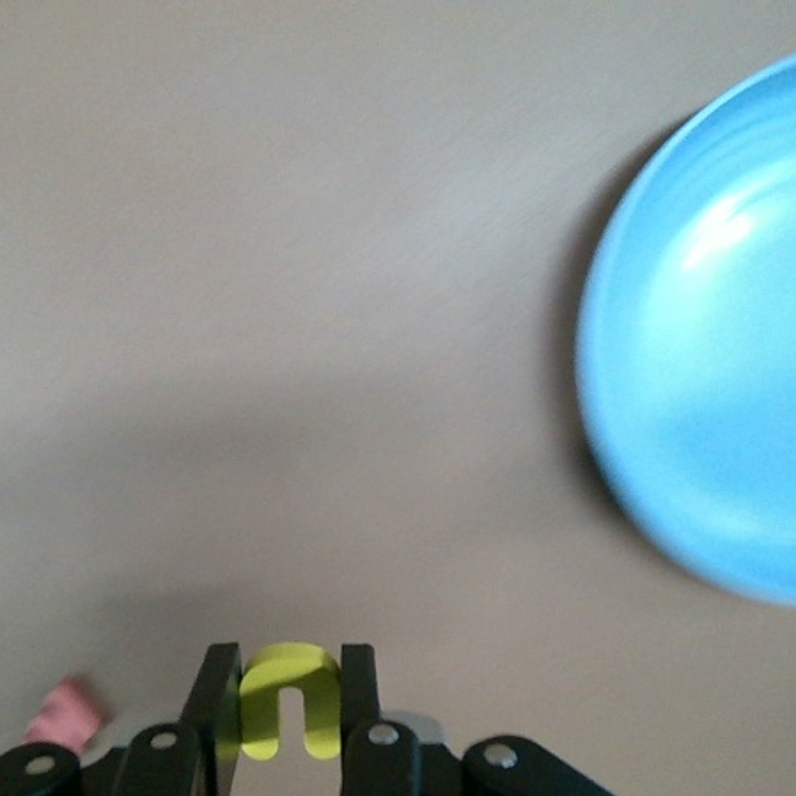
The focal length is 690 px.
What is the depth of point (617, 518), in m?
0.274
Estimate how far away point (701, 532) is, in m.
0.263
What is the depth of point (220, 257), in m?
0.260
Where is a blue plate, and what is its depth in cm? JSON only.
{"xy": [740, 337], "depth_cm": 25.9}
